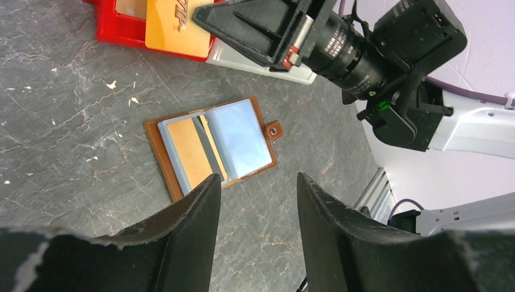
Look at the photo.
To push the yellowish card at column 174, row 36 away from the gripper, which side of it should your hand go on, right or left, as seen from the camera?
[A] right
[B] left
[A]
Which edge of the photo, right or left, is the stitched brown cover at column 150, row 124 farther from?
[A] left
[B] right
[B]
